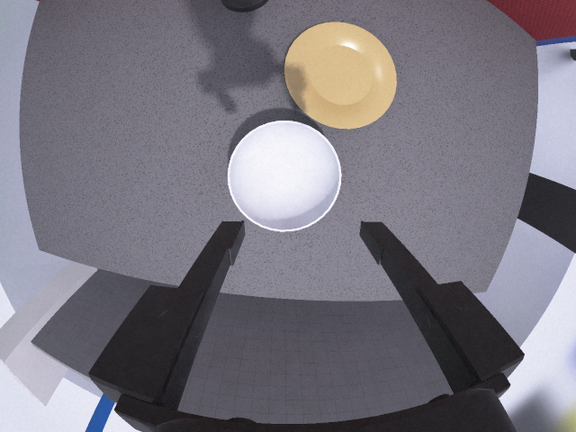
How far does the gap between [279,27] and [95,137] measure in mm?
408

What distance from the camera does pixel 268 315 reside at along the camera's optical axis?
0.744 meters

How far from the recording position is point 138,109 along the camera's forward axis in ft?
1.116

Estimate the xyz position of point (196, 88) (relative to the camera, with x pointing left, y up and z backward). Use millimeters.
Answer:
(153, 213, -336)

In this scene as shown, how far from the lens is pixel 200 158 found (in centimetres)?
37.9

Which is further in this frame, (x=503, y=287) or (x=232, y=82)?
(x=503, y=287)

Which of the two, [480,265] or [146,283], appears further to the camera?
[146,283]

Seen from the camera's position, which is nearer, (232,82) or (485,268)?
(232,82)

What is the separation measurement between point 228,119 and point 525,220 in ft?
4.678

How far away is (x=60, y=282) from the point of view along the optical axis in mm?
1108

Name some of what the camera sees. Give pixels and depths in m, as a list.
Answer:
- bowl (284, 175): 0.390 m
- plate (340, 75): 0.330 m

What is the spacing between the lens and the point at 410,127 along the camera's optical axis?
14.33 inches

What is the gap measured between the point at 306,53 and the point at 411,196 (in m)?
0.318

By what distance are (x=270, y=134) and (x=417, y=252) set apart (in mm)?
383

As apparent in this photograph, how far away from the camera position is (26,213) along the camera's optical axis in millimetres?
1242

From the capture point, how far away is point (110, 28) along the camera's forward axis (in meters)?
0.269

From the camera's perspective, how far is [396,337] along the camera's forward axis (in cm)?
66.6

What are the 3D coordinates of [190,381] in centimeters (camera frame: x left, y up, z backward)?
(24.8, -41.9, -46.3)
